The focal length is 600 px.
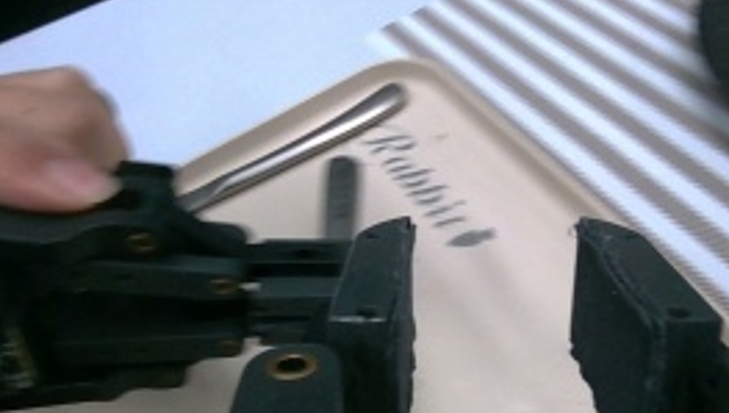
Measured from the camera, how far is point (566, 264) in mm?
242

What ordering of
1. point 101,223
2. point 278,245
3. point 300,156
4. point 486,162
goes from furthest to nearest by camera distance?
point 300,156
point 486,162
point 278,245
point 101,223

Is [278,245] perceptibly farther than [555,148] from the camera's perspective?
No

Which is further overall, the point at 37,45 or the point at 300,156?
the point at 37,45

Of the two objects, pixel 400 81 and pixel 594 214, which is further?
pixel 400 81

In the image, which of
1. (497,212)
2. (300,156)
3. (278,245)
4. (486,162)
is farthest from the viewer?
(300,156)

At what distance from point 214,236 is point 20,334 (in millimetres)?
53

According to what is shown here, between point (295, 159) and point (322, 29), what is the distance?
11.9 centimetres

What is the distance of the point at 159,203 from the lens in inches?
6.35

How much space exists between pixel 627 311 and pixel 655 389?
11mm

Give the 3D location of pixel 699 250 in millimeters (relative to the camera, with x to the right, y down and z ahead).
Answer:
(138, 18, 232)

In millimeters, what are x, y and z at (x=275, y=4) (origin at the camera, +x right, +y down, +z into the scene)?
(-59, -138, 427)

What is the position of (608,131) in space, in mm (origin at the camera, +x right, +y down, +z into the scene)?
(119, -37, 283)

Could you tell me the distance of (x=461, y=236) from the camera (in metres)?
0.266

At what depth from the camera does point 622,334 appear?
78 mm

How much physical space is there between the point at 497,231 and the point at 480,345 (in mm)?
55

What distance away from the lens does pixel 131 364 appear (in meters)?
0.179

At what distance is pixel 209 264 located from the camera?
164 mm

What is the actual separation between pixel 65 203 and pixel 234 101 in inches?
8.70

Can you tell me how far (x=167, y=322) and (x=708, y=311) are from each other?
0.474ft

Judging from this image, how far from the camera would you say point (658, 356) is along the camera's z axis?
69 mm

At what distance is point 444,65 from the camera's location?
1.129 feet

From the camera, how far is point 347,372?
0.244 feet
